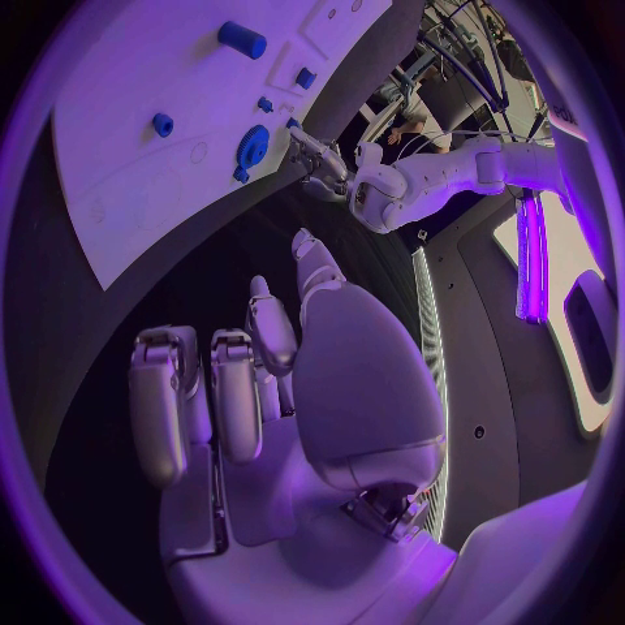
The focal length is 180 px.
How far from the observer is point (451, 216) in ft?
6.63

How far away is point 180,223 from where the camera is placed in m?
0.19

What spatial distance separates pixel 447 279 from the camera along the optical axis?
1649mm

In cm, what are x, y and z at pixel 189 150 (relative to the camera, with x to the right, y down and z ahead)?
(-12.5, -13.6, 12.8)

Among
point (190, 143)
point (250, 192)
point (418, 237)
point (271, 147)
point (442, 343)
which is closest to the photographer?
point (190, 143)

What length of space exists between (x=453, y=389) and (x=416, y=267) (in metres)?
1.71

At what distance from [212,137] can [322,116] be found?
335 millimetres

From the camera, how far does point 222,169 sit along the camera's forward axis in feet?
0.66

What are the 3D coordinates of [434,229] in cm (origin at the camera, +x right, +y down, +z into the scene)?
(198.9, -104.2, 222.8)

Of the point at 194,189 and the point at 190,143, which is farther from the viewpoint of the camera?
the point at 194,189

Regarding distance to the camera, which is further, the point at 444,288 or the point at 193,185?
the point at 444,288

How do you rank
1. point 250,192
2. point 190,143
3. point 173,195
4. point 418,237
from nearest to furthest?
point 190,143
point 173,195
point 250,192
point 418,237

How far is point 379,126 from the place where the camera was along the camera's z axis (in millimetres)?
1103

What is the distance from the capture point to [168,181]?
0.430ft

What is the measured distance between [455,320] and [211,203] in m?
1.90

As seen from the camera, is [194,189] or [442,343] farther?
[442,343]

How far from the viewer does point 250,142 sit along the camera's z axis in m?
0.20

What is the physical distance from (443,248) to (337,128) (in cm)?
233.3

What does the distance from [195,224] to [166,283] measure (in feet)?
0.33

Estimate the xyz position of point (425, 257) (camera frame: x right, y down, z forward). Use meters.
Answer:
(1.748, -0.660, 2.230)

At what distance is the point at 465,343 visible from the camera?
111.8 centimetres

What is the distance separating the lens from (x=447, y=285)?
5.266 ft

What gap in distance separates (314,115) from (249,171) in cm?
20.1
